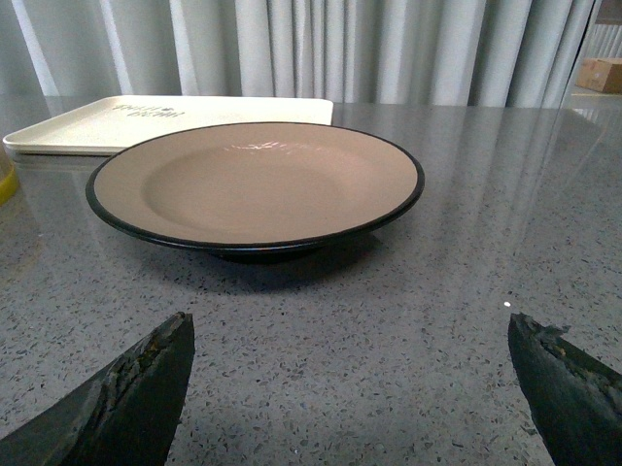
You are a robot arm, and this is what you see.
Find the difference in distance from the camera, the surface at (249, 116) versus the surface at (155, 356). A rough figure will do.

0.50 m

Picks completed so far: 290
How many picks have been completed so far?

290 picks have been completed so far.

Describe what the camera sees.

A speckled grey tabletop holds a brown dish with a black rim and a flat cream tray, with a yellow object partly in view at the left and dark gripper fingers in the lower corners.

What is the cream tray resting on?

The cream tray is on the speckled grey tabletop.

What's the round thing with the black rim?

A shallow brown plate or bowl

